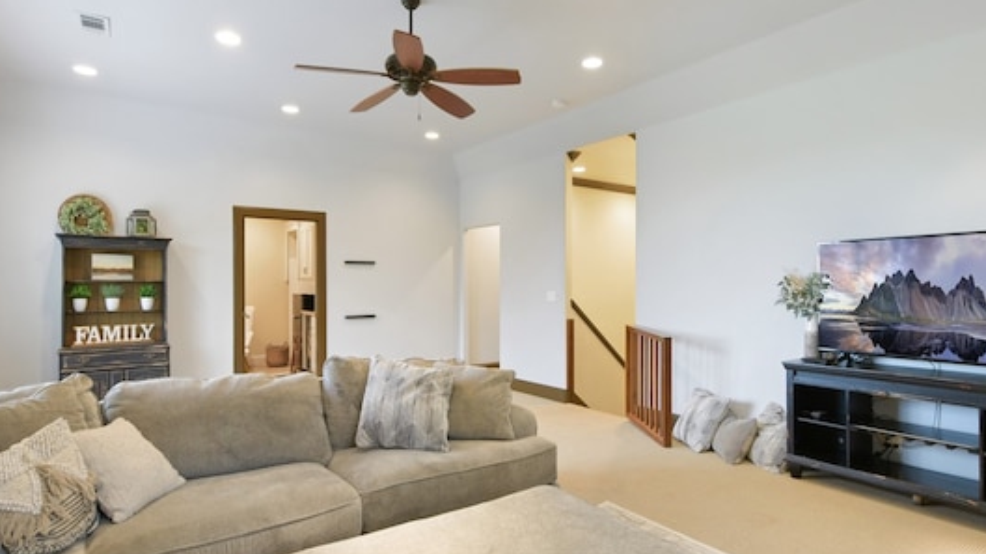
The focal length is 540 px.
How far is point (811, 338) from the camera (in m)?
3.809
